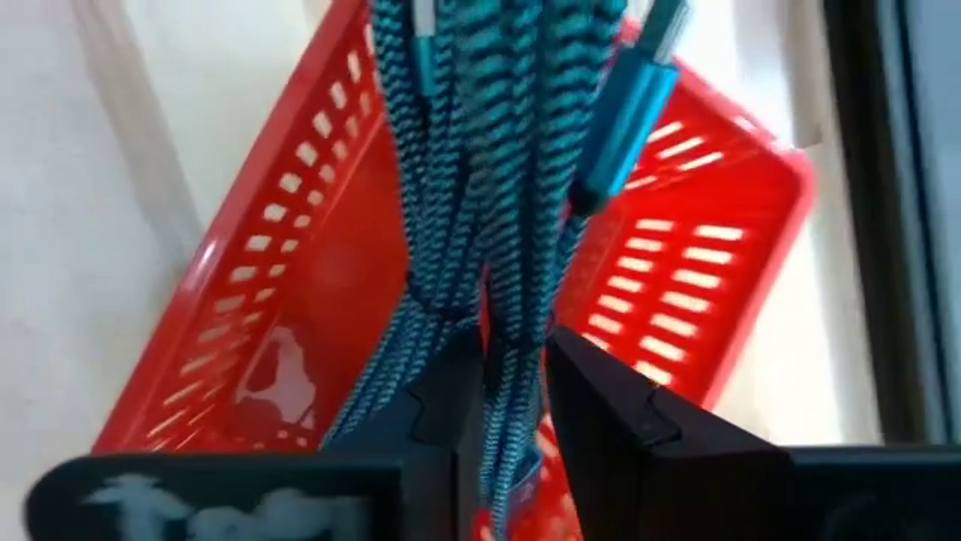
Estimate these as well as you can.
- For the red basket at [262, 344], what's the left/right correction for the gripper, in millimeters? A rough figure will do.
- Roughly 71 mm to the left for the red basket.
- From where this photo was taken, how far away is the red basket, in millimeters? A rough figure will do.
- Around 136 mm.
